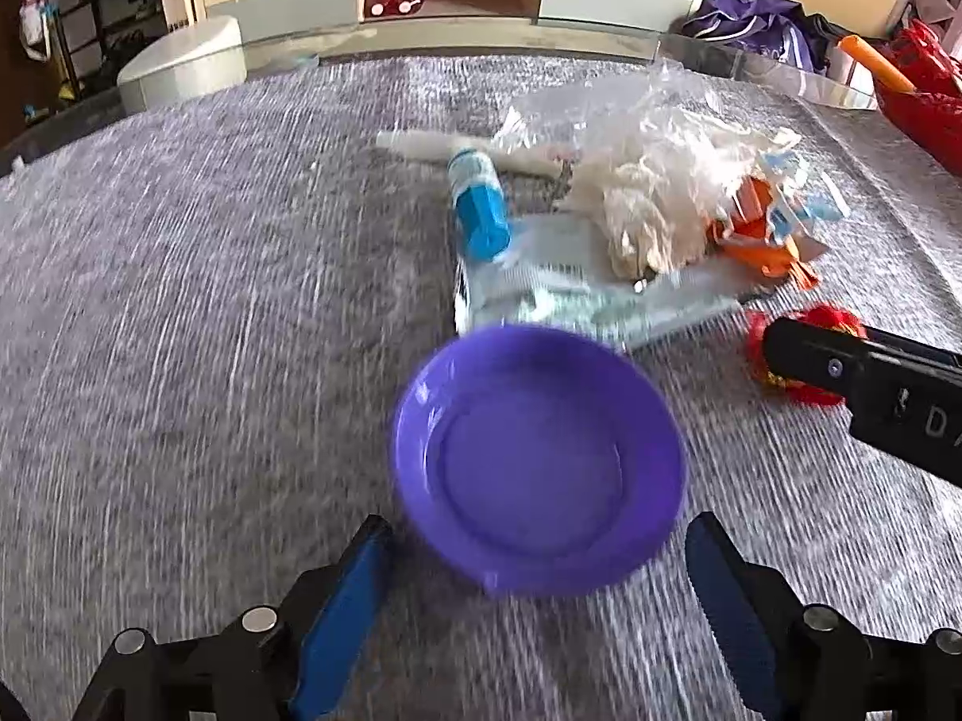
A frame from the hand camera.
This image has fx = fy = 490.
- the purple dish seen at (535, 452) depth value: 13 cm
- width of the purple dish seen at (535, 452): 8 cm
